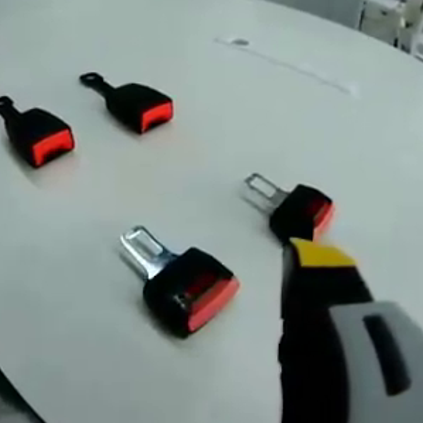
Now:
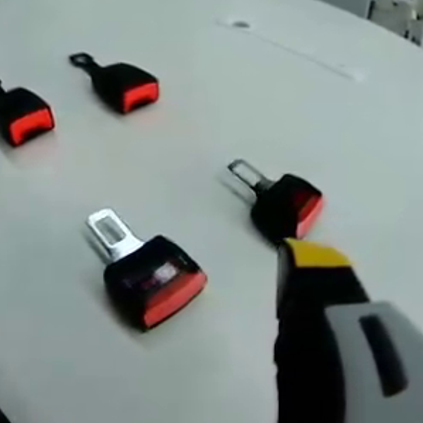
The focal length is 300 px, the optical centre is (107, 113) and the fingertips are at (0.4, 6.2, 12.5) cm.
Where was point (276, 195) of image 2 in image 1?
[291, 205]
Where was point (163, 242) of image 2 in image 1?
[197, 253]
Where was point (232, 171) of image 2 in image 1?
[249, 185]
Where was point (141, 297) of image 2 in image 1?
[183, 305]
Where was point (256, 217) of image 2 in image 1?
[274, 226]
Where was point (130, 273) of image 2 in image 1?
[172, 285]
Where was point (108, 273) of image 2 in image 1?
[148, 286]
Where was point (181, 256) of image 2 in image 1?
[216, 265]
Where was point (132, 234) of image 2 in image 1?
[164, 248]
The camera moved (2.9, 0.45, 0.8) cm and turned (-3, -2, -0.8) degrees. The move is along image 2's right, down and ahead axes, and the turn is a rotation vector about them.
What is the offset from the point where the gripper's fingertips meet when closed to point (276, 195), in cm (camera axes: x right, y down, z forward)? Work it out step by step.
Same point in image 1: (291, 205)
Lens distortion: too large to triangulate
Estimated depth ≈ 18.8 cm
Right of the camera ≈ 12.3 cm
Down from the camera ≈ 6.1 cm
From the fingertips = (right, down, depth) − fingertips = (12.3, 6.1, 18.8) − (0.4, 6.2, 12.5) = (11.9, -0.1, 6.3) cm
Between the fingers? no
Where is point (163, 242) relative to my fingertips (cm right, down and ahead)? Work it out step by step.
Same point in image 1: (197, 253)
Lens distortion: too large to triangulate
Estimated depth ≈ 16.8 cm
Right of the camera ≈ 3.4 cm
Down from the camera ≈ 7.9 cm
From the fingertips = (right, down, depth) − fingertips = (3.4, 7.9, 16.8) − (0.4, 6.2, 12.5) = (3.0, 1.7, 4.3) cm
Between the fingers? no
